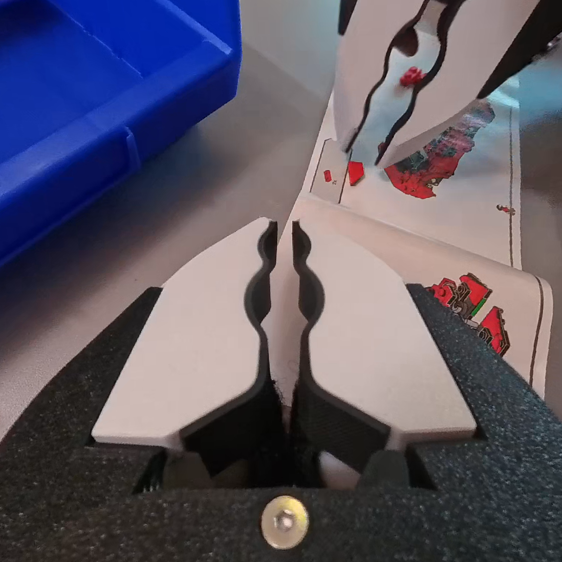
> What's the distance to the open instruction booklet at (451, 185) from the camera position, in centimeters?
22.4 centimeters
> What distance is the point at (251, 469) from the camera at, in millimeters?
154 millimeters
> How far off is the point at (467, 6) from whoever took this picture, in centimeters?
14.8 centimeters
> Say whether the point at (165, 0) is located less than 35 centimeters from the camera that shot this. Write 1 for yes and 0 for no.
1
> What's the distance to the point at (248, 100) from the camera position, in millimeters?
222 millimeters
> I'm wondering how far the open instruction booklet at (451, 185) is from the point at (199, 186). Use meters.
0.144 meters
